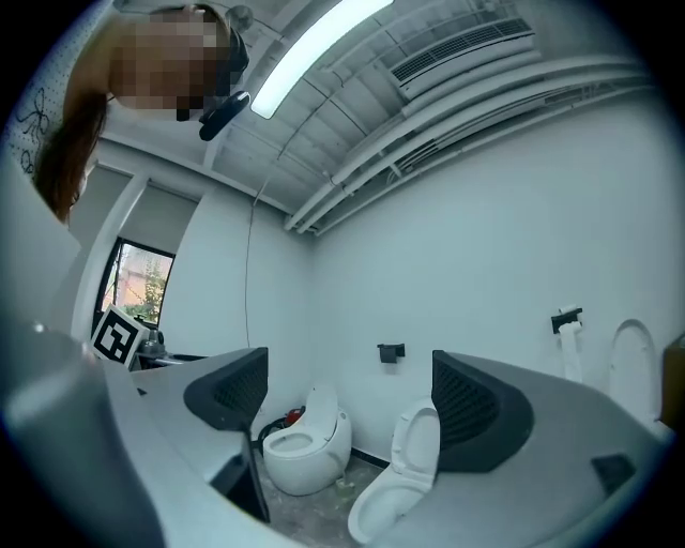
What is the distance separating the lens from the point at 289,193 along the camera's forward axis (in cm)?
192.3

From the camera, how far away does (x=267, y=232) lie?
6.048 ft

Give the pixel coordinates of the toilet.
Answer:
[387, 498]

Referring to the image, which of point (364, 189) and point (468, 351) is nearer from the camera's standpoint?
point (468, 351)

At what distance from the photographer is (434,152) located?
115.8cm

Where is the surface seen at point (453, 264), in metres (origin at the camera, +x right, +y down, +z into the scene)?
(0.755, -0.066, 0.972)

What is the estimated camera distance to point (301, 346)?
1.73 metres

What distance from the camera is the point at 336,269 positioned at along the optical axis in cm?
183.4

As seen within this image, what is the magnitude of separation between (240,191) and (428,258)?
222.0cm

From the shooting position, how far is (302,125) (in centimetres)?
114.0

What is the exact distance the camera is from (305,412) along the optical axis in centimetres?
108.1

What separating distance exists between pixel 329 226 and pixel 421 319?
152.7 cm

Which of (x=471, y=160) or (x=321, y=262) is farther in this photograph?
(x=321, y=262)

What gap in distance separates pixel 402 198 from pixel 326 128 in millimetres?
992

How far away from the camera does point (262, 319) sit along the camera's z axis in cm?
153.1

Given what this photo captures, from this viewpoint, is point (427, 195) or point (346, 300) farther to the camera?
point (346, 300)

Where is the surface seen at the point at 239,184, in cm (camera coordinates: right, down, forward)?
(-116.2, -101.8, 150.7)

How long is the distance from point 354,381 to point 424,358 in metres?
0.67
